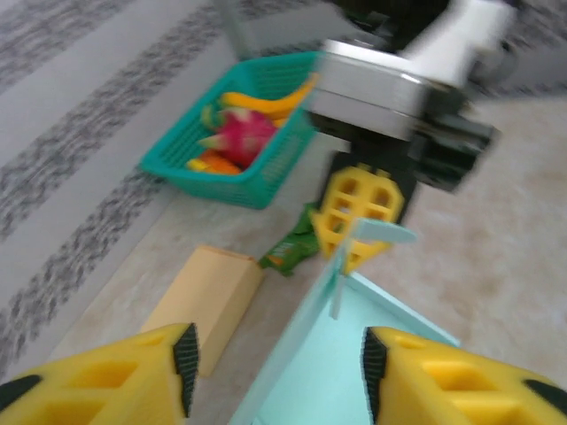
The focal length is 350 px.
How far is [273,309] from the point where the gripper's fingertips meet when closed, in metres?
0.361

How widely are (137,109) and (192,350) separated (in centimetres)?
60.6

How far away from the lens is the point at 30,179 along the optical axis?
0.484 metres

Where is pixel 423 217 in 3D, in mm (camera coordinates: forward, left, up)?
(455, -190, -2)

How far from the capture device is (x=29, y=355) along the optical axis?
508 mm

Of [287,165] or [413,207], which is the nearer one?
[413,207]

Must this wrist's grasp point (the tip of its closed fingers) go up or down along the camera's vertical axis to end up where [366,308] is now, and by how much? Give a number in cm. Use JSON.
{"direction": "down", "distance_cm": 3.8}

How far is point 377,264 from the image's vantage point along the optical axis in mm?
433

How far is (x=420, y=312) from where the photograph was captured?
1.228 feet

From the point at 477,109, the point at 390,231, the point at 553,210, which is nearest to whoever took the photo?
the point at 390,231

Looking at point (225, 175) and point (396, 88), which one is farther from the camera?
point (225, 175)

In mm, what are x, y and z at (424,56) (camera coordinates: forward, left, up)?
(125, -53, 57)

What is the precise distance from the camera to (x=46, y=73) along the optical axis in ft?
1.594

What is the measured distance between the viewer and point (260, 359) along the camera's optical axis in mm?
406

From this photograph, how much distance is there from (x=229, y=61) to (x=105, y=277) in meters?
0.521

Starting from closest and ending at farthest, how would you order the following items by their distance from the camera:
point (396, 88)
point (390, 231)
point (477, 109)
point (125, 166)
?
point (396, 88) → point (390, 231) → point (477, 109) → point (125, 166)

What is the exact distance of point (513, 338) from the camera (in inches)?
12.84

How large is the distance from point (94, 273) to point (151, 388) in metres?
0.589

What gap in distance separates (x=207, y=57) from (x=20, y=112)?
0.378 metres

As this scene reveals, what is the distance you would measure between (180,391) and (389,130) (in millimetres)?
113

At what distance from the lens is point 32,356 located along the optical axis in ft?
1.677

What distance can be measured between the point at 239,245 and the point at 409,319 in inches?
12.72

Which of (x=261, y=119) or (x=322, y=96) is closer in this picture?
(x=322, y=96)

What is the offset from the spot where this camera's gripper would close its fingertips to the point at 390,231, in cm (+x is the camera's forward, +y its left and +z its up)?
(9.2, -5.9, 2.6)

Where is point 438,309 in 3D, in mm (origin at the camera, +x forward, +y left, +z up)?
(370, -172, -100)

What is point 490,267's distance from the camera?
1.241ft

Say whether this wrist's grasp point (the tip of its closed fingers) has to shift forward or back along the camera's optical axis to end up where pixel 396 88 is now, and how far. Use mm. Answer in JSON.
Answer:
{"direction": "forward", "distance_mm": 34}
